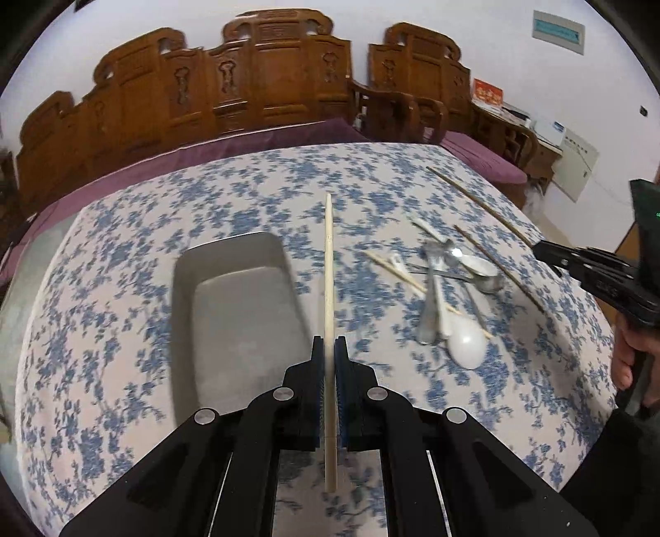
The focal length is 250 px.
**Question:** At what distance from the camera does point x=233, y=317 appear?
**Answer:** It's roughly 25.7 centimetres from the lens.

**Question:** How far into the scene is point x=427, y=200, counting from the camera?
**Answer:** 43.4 centimetres.

**Question:** From where this photo was taken, how far away is point x=468, y=290?
**Answer:** The camera is 29.9 centimetres from point x=468, y=290.

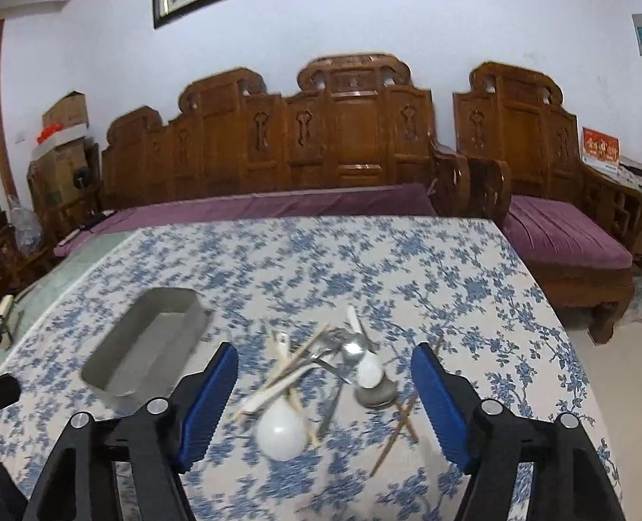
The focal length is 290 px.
**Question:** At what distance from the camera does point x=132, y=100 appear?
**Answer:** It's roughly 140.2 centimetres from the lens.

**Question:** How far into the scene is point x=368, y=43, counting from the camera?
**Answer:** 107.2 centimetres.

**Question:** From where this photo was taken, how far away is point x=490, y=362?
**Answer:** The camera is 30.4 centimetres from point x=490, y=362.

